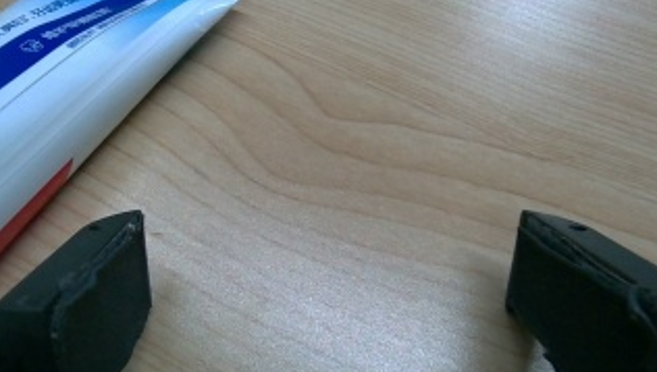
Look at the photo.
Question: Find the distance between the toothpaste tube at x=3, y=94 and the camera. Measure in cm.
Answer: about 9.5 cm

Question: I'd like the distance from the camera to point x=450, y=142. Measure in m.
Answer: about 0.129 m

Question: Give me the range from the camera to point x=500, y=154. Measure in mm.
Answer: about 128 mm

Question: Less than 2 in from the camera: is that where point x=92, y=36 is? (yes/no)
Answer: no

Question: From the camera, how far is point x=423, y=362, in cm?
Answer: about 9.8 cm

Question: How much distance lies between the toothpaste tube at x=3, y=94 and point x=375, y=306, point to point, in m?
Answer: about 0.096 m

